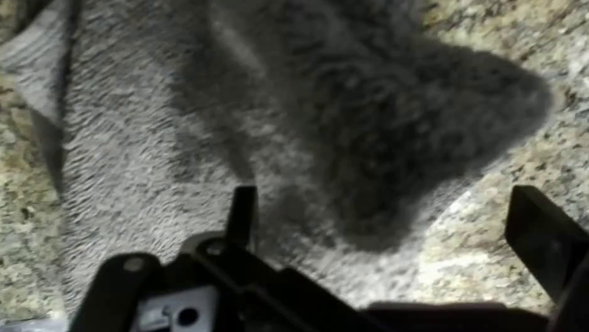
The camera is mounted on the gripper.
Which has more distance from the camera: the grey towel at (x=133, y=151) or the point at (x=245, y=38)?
the grey towel at (x=133, y=151)

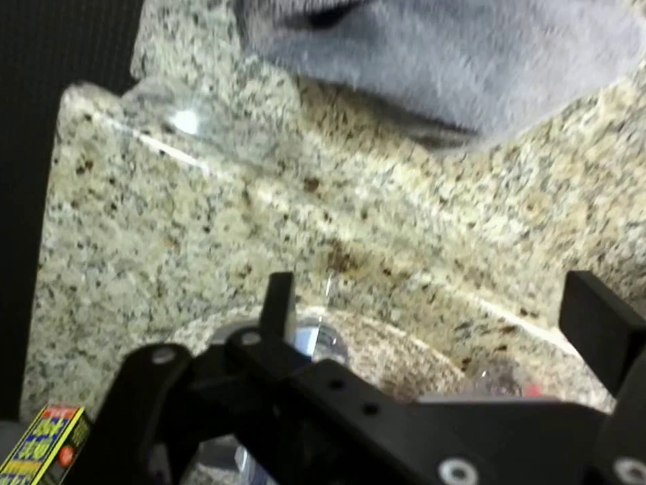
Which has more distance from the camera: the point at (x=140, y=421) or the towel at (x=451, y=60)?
the towel at (x=451, y=60)

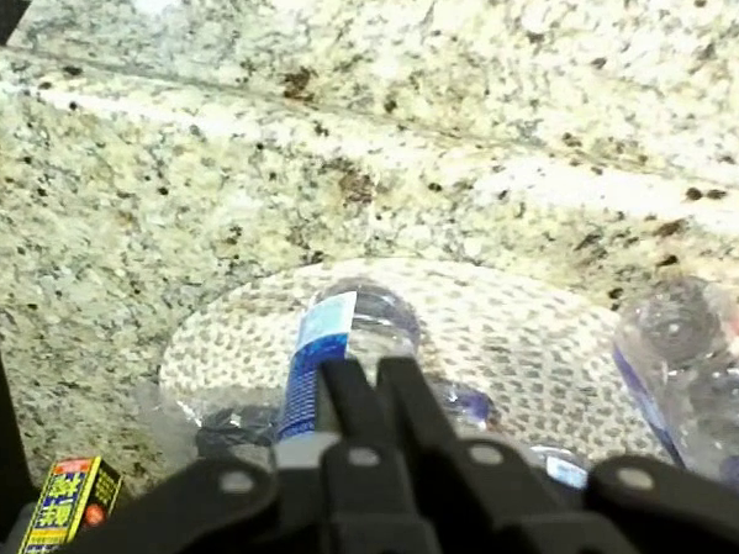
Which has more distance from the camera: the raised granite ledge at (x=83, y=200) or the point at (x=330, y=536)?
the raised granite ledge at (x=83, y=200)

